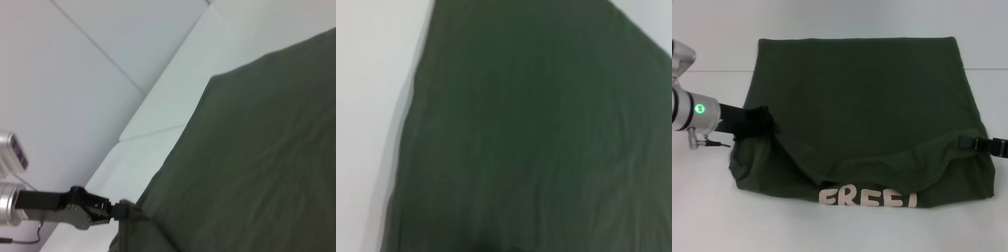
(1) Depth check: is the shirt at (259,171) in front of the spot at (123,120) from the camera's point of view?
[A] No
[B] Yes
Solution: B
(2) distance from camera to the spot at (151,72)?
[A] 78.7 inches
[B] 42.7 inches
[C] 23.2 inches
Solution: B
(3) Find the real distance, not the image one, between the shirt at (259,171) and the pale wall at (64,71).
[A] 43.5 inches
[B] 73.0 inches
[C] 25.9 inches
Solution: C
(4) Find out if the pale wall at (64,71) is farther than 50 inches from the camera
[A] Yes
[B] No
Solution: B
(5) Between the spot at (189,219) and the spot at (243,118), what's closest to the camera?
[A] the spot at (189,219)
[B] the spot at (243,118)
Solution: A
